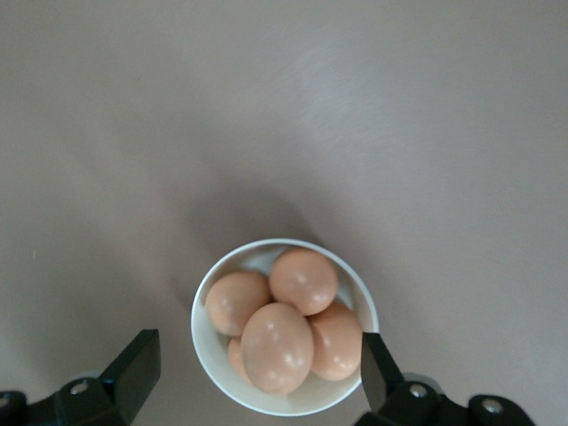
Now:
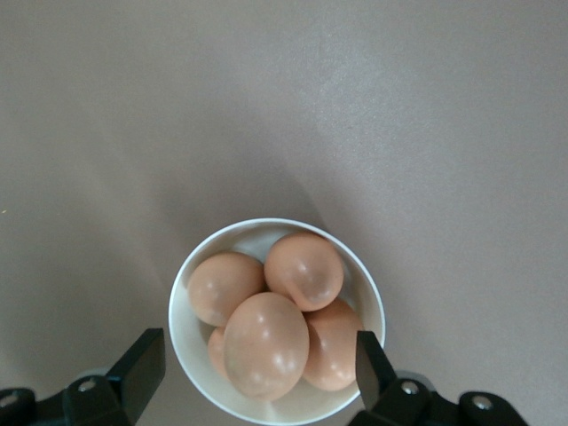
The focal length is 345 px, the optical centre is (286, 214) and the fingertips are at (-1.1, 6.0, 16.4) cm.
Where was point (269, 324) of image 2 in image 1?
[278, 329]
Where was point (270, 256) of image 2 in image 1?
[273, 270]
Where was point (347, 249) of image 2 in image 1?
[339, 260]
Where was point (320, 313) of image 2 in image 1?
[321, 316]
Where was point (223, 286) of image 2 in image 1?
[235, 301]
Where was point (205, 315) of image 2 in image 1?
[223, 327]
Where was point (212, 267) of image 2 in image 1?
[224, 286]
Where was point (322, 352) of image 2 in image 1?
[326, 348]
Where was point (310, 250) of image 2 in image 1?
[307, 263]
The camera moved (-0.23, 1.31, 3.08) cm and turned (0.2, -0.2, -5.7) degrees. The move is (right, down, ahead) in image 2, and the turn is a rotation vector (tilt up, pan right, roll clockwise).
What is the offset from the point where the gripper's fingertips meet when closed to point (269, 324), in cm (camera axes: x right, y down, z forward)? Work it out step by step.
Match in image 1: (278, 329)
Lens distortion: small
With the camera's turn undone = (278, 329) rotated by (-0.2, 0.2, 5.7) degrees = (268, 329)
Parallax in y = 329 − 324 = 5 px, too small to triangulate
Estimated depth ≈ 16.0 cm
Right of the camera = (x − centre x) × depth / focal length = (269 − 286) × 16.0 / 345 = -0.8 cm
Down from the camera = (y − centre y) × depth / focal length = (324 − 214) × 16.0 / 345 = 5.1 cm
From the fingertips = (right, down, depth) − fingertips = (-0.8, 5.1, 16.0) − (-1.1, 6.0, 16.4) = (0.3, -0.9, -0.4) cm
Would closing now pinch that exact spot? yes
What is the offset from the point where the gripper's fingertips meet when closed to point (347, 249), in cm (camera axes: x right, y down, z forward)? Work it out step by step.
Match in image 1: (339, 260)
Lens distortion: small
With the camera's turn undone = (339, 260) rotated by (-0.2, 0.2, 5.7) degrees = (335, 266)
Parallax in y = 266 − 249 = 17 px
Pixels from centre = 266 − 214 = 52 px
Depth = (focal length × move down − pixels from centre × move ahead) / parallax = (345 × 1.31 − 52 × 3.08) / 17 = (451.95 − 160.16) / 17 = 291.79 / 17 = 17.2 cm
Right of the camera = (x − centre x) × depth / focal length = (347 − 286) × 17.2 / 345 = 3.0 cm
Down from the camera = (y − centre y) × depth / focal length = (249 − 214) × 17.2 / 345 = 1.7 cm
From the fingertips = (right, down, depth) − fingertips = (3.0, 1.7, 17.2) − (-1.1, 6.0, 16.4) = (4.1, -4.3, 0.8) cm
Would closing now pinch that exact spot? no
